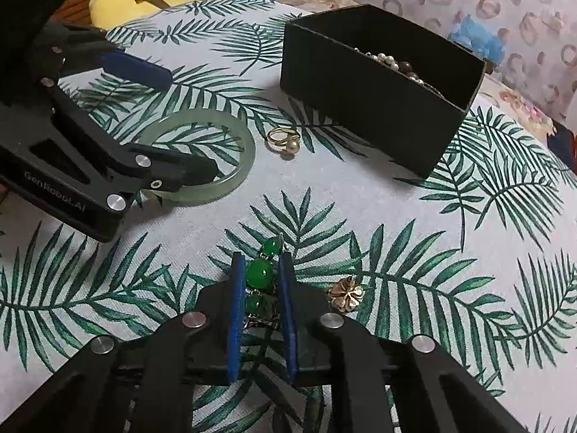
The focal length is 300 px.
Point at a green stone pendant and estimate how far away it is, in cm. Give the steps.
Position in the image: (257, 270)
Edge pixels: (259, 258), (259, 290)
Apparent span = 290 − 258 = 32 px
Physical span ≈ 1.4 cm
Depth = focal length × physical span / apparent span = 300 × 1.4 / 32 = 13.1 cm
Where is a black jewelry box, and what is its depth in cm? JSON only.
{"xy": [413, 121], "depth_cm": 15.2}
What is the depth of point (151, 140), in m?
0.180
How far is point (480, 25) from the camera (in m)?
1.285
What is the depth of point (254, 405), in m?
0.094
